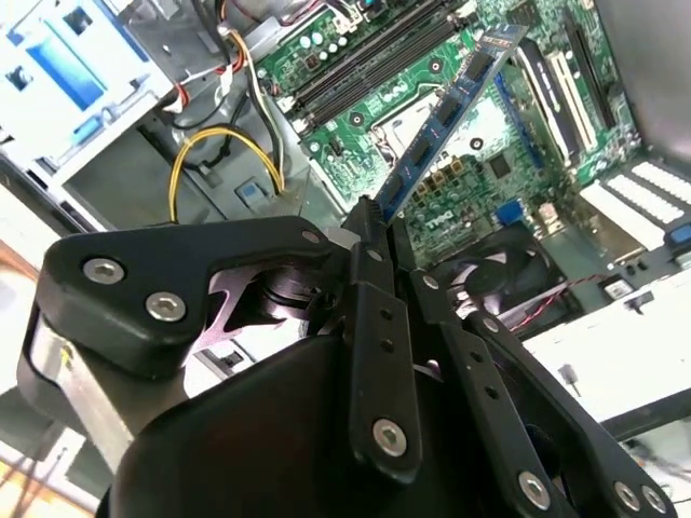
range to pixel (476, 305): 31.4 cm
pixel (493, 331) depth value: 11.5 cm
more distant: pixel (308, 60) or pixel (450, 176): Pixel (450, 176)
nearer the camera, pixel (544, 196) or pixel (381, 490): Pixel (381, 490)
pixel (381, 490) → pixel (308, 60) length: 32.7 cm
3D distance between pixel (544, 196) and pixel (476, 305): 14.1 cm
